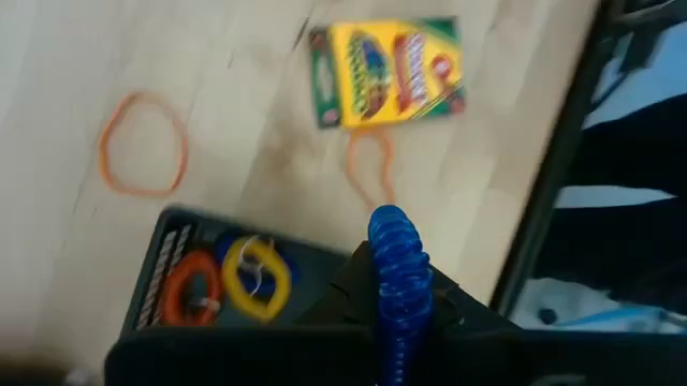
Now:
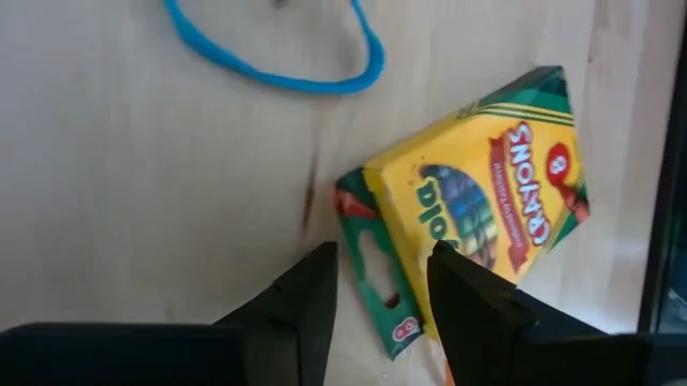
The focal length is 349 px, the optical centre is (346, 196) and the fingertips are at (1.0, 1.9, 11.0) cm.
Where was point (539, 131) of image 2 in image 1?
[431, 42]
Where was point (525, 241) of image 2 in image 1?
[407, 98]
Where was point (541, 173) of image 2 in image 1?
[427, 66]
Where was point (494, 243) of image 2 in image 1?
[388, 87]
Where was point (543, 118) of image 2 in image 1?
[437, 38]
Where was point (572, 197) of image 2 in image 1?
[448, 92]
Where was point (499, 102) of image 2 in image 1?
[409, 21]
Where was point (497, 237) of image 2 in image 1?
[390, 85]
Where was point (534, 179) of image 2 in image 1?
[421, 67]
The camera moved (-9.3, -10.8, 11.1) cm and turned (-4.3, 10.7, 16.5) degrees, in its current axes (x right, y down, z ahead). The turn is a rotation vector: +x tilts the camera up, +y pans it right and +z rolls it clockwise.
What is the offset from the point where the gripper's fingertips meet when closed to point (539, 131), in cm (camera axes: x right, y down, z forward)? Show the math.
Same point in image 1: (431, 42)
Lens distortion: small
With the camera's turn undone = (431, 42) rotated by (4.3, -10.7, -16.5) degrees = (315, 4)
Shift in x = 315 - 539 = -224 px
Pixels from centre = 315 - 346 = -31 px
Depth = (focal length * move right - pixels from centre * move ahead) / shift = (349 * (-9.3) - (-31) * 11.1) / (-224) = (-3245.7 - (-344.1)) / (-224) = -2901.6 / (-224) = 13.0 cm
Right of the camera = (x - centre x) * depth / focal length = (539 - 346) * 13.0 / 349 = 7.2 cm
Down from the camera = (y - centre y) * depth / focal length = (131 - 196) * 13.0 / 349 = -2.4 cm
From the fingertips = (right, down, depth) - fingertips = (7.2, -2.4, 13.0) - (1.0, 1.9, 11.0) = (6.2, -4.3, 2.0) cm
Would closing now pinch that exact spot? no
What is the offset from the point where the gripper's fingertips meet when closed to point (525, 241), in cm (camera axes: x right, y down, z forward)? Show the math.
Same point in image 1: (407, 98)
Lens distortion: small
With the camera's turn undone = (407, 98) rotated by (4.3, -10.7, -16.5) degrees = (308, 66)
Shift in x = 308 - 525 = -217 px
Pixels from centre = 308 - 346 = -38 px
Depth = (focal length * move right - pixels from centre * move ahead) / shift = (349 * (-9.3) - (-38) * 11.1) / (-217) = (-3245.7 - (-421.8)) / (-217) = -2823.9 / (-217) = 13.0 cm
Right of the camera = (x - centre x) * depth / focal length = (525 - 346) * 13.0 / 349 = 6.7 cm
Down from the camera = (y - centre y) * depth / focal length = (241 - 196) * 13.0 / 349 = 1.7 cm
From the fingertips = (right, down, depth) - fingertips = (6.7, 1.7, 13.0) - (1.0, 1.9, 11.0) = (5.7, -0.2, 2.0) cm
Would closing now pinch that exact spot? no
